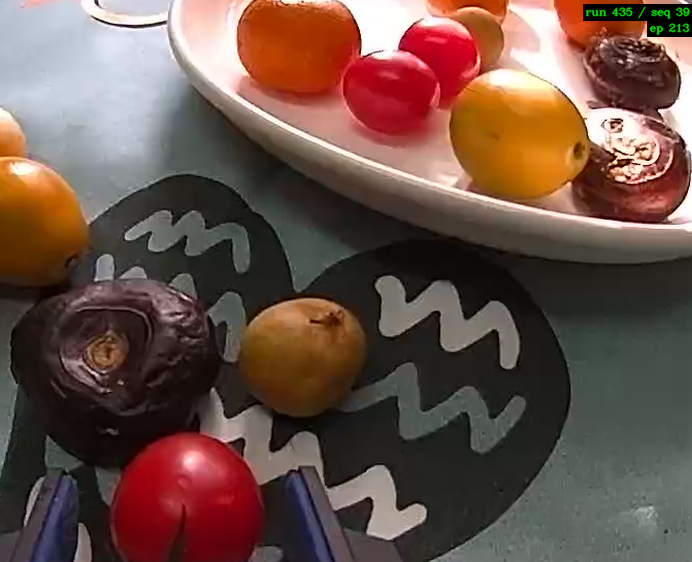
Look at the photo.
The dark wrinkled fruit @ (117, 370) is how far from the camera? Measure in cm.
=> 12.8cm
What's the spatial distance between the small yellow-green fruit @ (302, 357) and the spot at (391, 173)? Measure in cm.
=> 4.8cm
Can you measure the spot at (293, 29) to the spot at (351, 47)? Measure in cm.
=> 2.1cm
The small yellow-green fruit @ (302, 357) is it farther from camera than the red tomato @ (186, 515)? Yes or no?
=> yes
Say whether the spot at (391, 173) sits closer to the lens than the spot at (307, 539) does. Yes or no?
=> no
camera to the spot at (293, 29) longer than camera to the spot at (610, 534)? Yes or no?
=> yes
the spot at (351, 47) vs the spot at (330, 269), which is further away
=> the spot at (351, 47)
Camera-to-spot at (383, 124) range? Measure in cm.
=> 20.2cm
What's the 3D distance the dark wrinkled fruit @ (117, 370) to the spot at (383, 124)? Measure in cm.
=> 11.9cm
